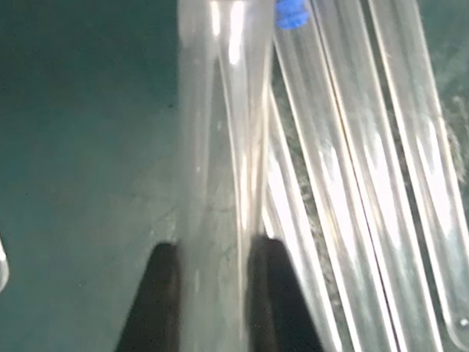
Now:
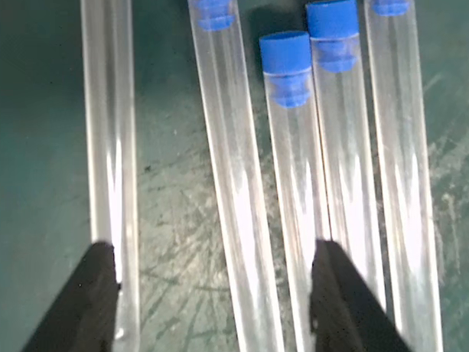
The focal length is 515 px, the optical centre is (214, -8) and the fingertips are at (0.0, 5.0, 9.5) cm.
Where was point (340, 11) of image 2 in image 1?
out of view
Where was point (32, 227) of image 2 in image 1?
[72, 172]
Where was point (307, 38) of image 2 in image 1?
out of view
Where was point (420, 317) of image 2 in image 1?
[444, 217]
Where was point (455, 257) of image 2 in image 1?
out of view
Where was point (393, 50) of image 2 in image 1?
out of view
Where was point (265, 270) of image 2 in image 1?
[291, 188]
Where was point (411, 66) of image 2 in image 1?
out of view
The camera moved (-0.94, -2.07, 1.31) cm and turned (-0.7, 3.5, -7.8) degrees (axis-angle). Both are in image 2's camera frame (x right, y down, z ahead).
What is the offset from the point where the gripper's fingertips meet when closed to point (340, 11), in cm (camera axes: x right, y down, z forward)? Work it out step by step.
Same point in image 1: out of view, so can't triangulate
Depth by eye: about 15.6 cm
Right of the camera = (x - centre x) * depth / focal length = (340 - 214) * 15.6 / 515 = 3.8 cm
Down from the camera = (y - centre y) * depth / focal length = (11 - (-8)) * 15.6 / 515 = 0.6 cm
From the fingertips = (right, down, depth) - fingertips = (3.8, 0.6, 15.6) - (0.0, 5.0, 9.5) = (3.8, -4.4, 6.1) cm
Is that point where the fingertips would close? no
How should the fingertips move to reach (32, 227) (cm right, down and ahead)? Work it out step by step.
Same point in image 1: (72, 172)
Lens distortion: small
Without the rotation = (72, 172) rotated by (0.7, -3.5, 7.8) degrees = (15, 145)
Disparity in y = 145 - 227 = -82 px
Pixels from centre = 145 - (-8) = 153 px
Depth = (focal length * move down - pixels from centre * move ahead) / disparity = (515 * (-2.07) - 153 * 1.31) / (-82) = (-1066.05 - 200.43) / (-82) = -1266.48 / (-82) = 15.4 cm
Right of the camera: about -5.5 cm
Down from the camera: about 6.7 cm
From the fingertips = (right, down, depth) - fingertips = (-5.5, 6.7, 15.4) - (0.0, 5.0, 9.5) = (-5.5, 1.7, 5.9) cm
Is that point where the fingertips would close? no
